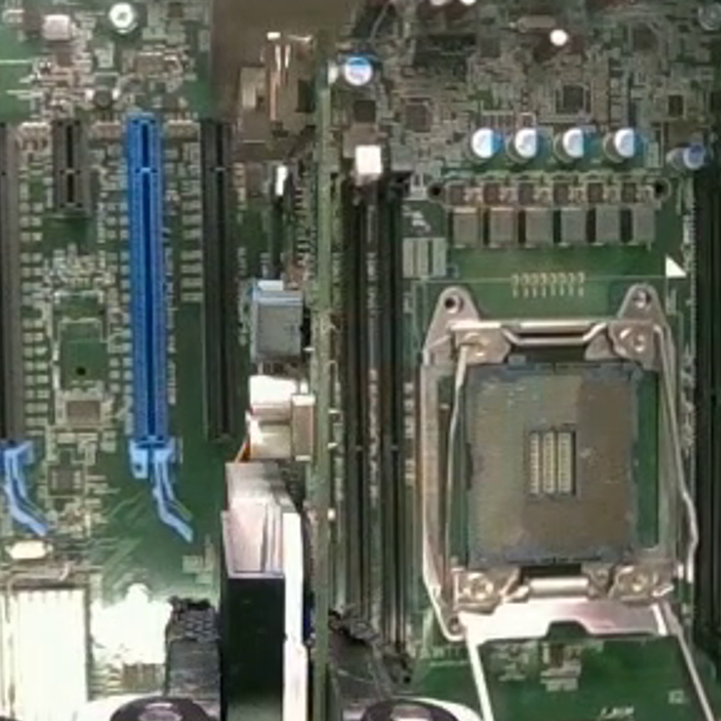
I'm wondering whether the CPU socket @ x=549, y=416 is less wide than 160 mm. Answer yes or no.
Yes

